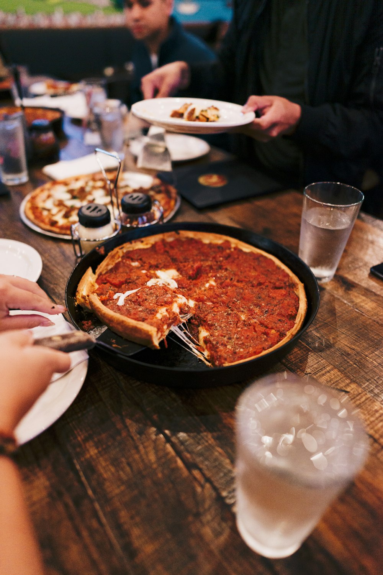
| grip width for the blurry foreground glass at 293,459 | 10.2 centimetres |
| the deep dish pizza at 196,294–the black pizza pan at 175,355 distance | 10.8 centimetres |
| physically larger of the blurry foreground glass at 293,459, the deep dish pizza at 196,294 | the deep dish pizza |
